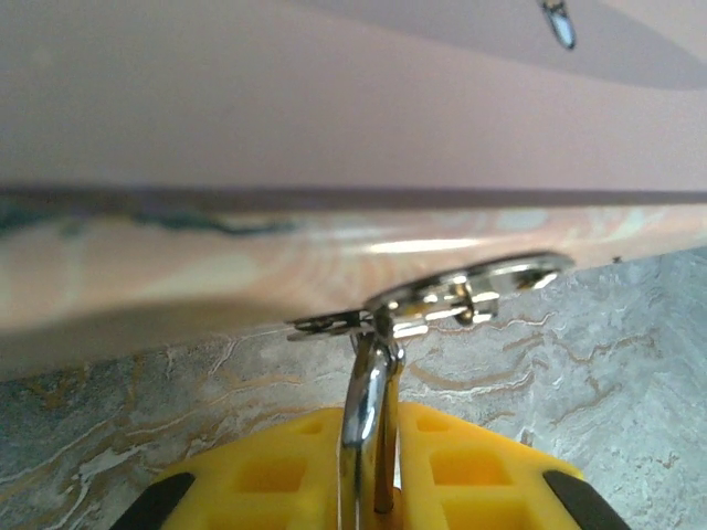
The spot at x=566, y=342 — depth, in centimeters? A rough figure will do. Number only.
16
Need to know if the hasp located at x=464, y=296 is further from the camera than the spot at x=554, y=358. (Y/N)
N
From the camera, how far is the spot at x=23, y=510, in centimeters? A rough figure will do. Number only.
8
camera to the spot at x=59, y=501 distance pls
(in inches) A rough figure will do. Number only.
3
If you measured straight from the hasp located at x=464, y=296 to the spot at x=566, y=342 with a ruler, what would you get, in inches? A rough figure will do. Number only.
5
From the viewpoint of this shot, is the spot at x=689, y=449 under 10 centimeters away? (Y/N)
N
